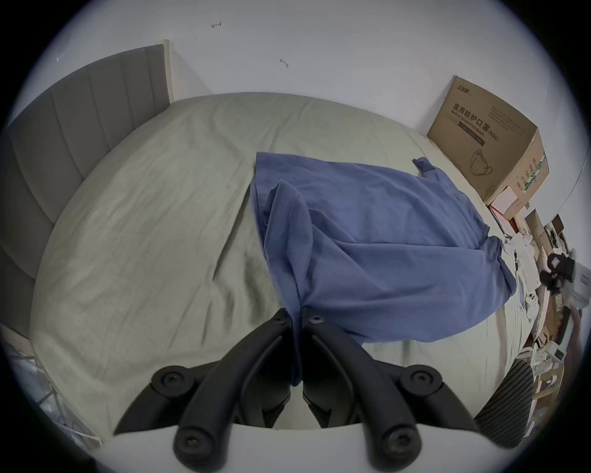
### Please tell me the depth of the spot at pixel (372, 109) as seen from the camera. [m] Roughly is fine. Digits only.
0.72

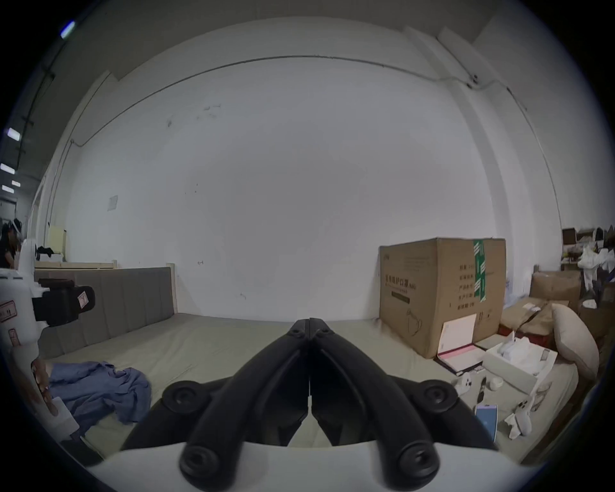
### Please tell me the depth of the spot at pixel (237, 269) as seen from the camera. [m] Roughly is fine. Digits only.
1.17

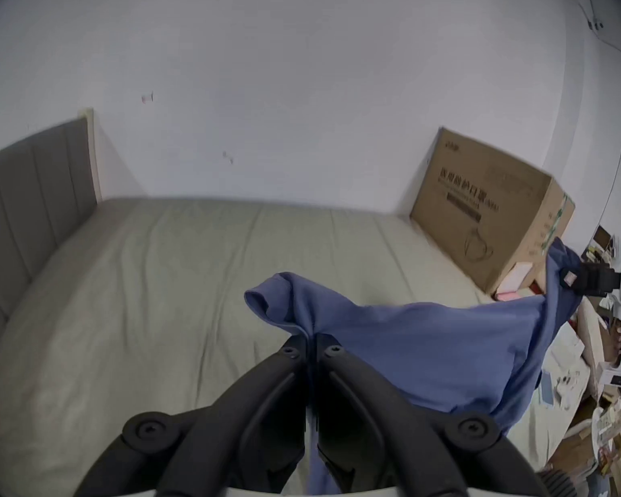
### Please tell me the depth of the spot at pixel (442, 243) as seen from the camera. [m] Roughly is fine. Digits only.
0.93

